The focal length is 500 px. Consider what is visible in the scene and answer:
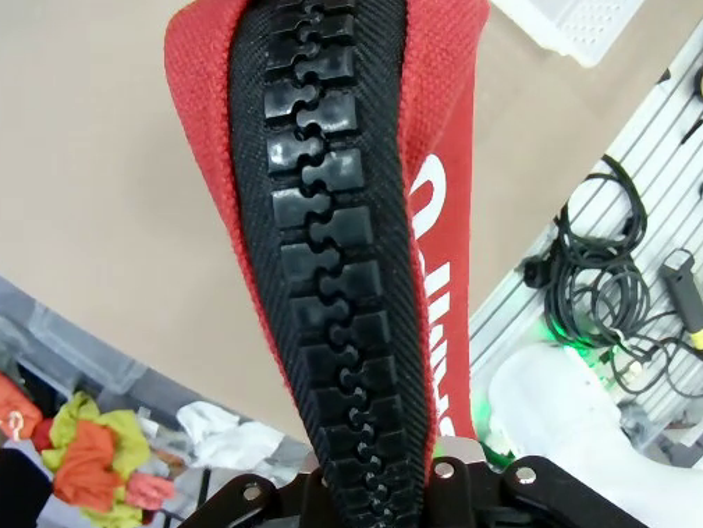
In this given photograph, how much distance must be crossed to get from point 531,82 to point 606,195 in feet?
0.866

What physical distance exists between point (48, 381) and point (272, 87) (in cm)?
159.8

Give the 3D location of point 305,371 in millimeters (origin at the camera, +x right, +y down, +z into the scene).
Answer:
(-7, 16, 76)

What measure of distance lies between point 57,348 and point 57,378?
0.338ft

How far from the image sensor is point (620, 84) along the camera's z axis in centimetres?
38.4

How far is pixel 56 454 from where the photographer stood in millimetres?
1304

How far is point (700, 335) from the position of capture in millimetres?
616

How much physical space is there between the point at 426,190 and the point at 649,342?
0.696m

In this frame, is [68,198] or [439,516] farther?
[68,198]

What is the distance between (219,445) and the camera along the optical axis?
1530mm

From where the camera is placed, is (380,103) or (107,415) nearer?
(380,103)

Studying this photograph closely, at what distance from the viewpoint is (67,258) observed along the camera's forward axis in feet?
1.304

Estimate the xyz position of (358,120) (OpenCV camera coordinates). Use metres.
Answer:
(0.001, -0.019, 0.065)

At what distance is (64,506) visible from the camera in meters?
1.753

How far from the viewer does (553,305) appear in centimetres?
59.2

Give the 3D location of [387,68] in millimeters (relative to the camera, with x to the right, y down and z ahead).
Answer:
(5, -28, 68)

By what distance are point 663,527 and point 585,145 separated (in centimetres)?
36.2

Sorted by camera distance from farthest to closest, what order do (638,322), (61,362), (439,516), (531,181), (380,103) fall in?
(61,362), (638,322), (531,181), (439,516), (380,103)

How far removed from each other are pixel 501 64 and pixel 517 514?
0.359 meters

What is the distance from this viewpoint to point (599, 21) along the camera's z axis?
0.309 metres

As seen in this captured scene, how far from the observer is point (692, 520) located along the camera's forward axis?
0.343 metres

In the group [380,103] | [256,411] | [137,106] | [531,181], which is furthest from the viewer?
[256,411]

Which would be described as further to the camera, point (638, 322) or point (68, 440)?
point (68, 440)
